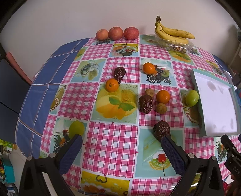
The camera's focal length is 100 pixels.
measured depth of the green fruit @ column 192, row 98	19.9 cm
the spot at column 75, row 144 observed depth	8.2 cm
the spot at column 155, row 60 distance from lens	31.5 cm
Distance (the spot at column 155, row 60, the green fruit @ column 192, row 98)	18.9 cm
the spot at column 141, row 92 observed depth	25.7 cm
